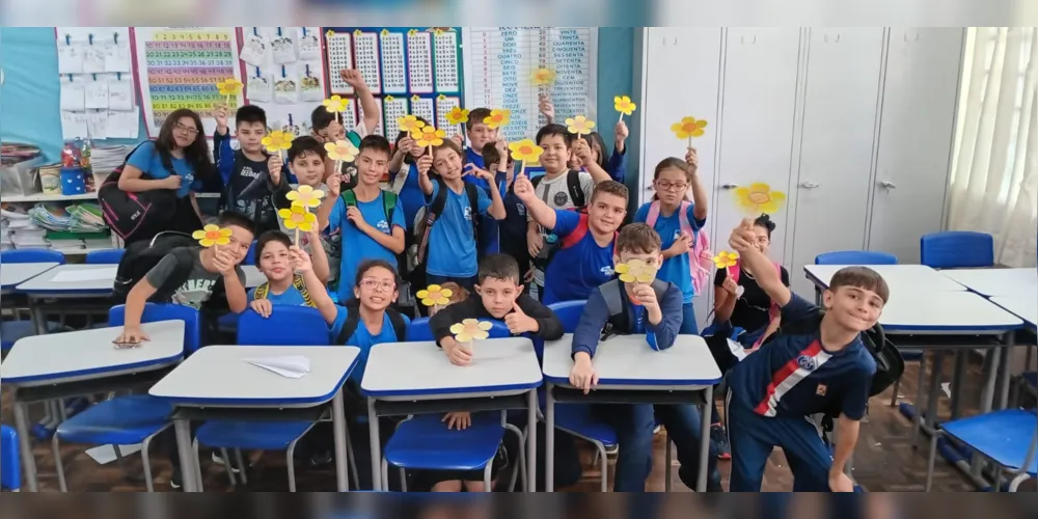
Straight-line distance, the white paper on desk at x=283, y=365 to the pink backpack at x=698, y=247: 5 ft.
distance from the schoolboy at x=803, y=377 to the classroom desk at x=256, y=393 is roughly 6 ft
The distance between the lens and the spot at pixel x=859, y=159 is 9 ft.
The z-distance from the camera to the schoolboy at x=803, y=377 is 9 ft.
